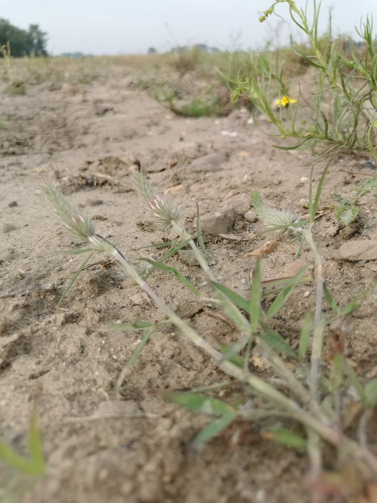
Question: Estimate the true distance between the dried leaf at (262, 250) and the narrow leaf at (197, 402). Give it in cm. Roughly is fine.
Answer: 19 cm.

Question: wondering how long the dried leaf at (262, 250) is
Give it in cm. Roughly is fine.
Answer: 3 cm.

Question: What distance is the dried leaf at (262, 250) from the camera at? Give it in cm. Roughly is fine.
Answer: 44 cm.

